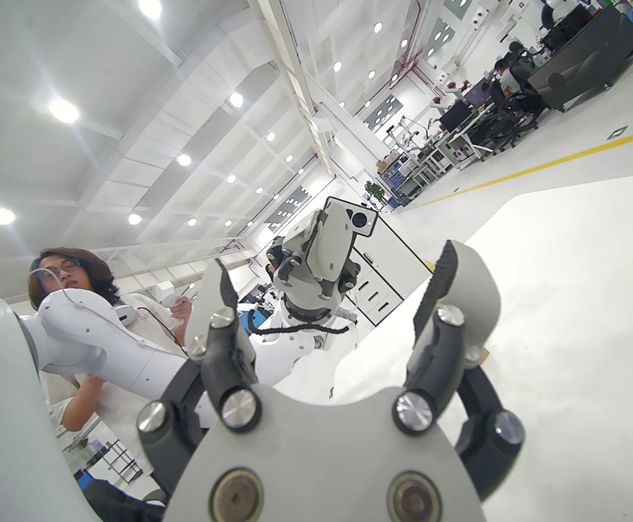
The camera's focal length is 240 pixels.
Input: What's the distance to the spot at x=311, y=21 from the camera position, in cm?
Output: 321.6cm
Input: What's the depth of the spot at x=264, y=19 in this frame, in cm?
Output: 256.9cm
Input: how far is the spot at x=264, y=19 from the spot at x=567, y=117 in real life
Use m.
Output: 3.856m
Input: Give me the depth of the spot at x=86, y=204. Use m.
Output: 2.981m
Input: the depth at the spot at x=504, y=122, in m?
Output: 3.682m
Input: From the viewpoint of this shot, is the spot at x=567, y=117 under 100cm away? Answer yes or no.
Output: no
